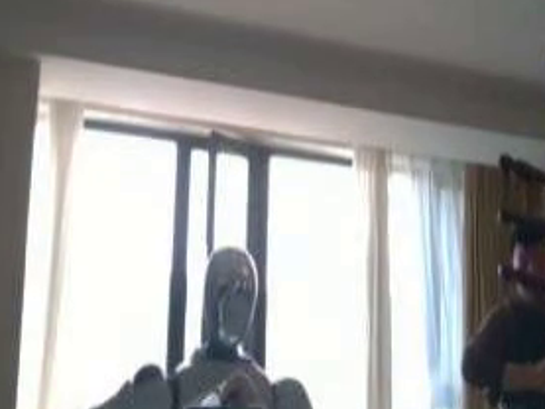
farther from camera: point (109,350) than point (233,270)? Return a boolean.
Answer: True
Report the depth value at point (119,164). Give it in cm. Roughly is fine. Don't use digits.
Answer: Four hundred sixty-three centimetres.
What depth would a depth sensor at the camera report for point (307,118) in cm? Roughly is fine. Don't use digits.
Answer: Four hundred three centimetres.
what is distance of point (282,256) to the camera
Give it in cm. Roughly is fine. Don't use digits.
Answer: Five hundred two centimetres.
